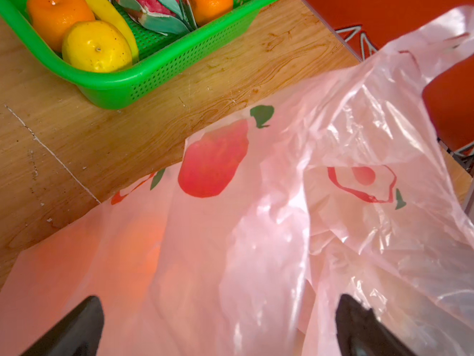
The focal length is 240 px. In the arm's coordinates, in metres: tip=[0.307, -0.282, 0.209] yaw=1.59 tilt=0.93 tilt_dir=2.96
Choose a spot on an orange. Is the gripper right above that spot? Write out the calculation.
Orange: at (57, 7)
Where the gripper would land: (169, 298)
Error right in the image ≈ -0.160 m
Error up in the image ≈ 0.291 m
Image right, in the arm's axes = (cos(yaw), sin(yaw)) = (cos(1.59), sin(1.59)) = (-0.019, 1.000)
Image up, in the arm's axes = (-sin(yaw), cos(yaw)) = (-1.000, -0.019)
Move = error right × image right + error up × image up = -0.160 × (-0.019, 1.000) + 0.291 × (-1.000, -0.019) = (-0.288, -0.166) m
Target = tip + move = (0.307, -0.282) + (-0.288, -0.166) = (0.019, -0.448) m
Distance to move = √((-0.288)² + (-0.166)²) = 0.332 m
Lined up (within 0.02 m)? 0.332 ≥ 0.02, so no
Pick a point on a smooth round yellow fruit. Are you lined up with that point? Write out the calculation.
Smooth round yellow fruit: at (95, 49)
Where the gripper would land: (169, 298)
Error right in the image ≈ -0.105 m
Error up in the image ≈ 0.229 m
Image right, in the arm's axes = (cos(yaw), sin(yaw)) = (cos(1.59), sin(1.59)) = (-0.019, 1.000)
Image up, in the arm's axes = (-sin(yaw), cos(yaw)) = (-1.000, -0.019)
Move = error right × image right + error up × image up = -0.105 × (-0.019, 1.000) + 0.229 × (-1.000, -0.019) = (-0.227, -0.109) m
Target = tip + move = (0.307, -0.282) + (-0.227, -0.109) = (0.080, -0.391) m
Distance to move = √((-0.227)² + (-0.109)²) = 0.252 m
Lined up (within 0.02 m)? 0.252 ≥ 0.02, so no
